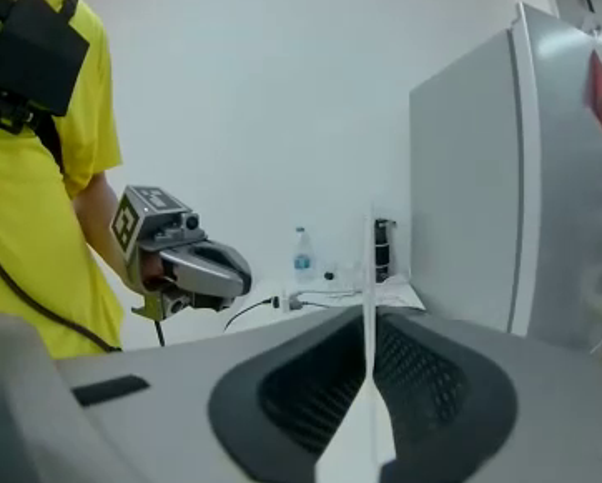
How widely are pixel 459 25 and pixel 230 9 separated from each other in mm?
1061

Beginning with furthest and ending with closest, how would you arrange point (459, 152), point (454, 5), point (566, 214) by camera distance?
point (454, 5), point (459, 152), point (566, 214)

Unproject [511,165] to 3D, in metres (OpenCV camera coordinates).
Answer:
(0.396, -0.129, 0.353)

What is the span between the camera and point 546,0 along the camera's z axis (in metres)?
0.398

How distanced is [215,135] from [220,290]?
2.964 feet

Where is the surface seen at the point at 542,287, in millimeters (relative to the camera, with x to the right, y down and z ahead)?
(430, 113, 335)

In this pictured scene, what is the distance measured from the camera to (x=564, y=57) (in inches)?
8.52

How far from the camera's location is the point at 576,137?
0.259 metres

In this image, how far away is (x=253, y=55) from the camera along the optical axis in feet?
2.917

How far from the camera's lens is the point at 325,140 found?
929 millimetres

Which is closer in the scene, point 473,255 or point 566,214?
point 566,214

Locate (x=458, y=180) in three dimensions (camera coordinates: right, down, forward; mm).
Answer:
(397, -144, 542)

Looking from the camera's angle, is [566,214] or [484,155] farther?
[484,155]

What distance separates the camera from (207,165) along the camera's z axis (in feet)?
3.392

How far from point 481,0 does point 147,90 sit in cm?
165.9

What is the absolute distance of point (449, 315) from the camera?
667 mm

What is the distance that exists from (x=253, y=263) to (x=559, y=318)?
3.412 feet

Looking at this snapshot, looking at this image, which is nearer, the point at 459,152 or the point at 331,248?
the point at 459,152

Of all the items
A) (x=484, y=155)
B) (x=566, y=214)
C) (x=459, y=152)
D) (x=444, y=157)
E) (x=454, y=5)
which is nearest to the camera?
(x=566, y=214)

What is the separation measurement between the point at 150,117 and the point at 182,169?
0.980 feet

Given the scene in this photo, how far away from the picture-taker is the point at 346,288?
96.0 cm

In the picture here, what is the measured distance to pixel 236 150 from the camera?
997 millimetres

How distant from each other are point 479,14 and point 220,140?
1.329 meters
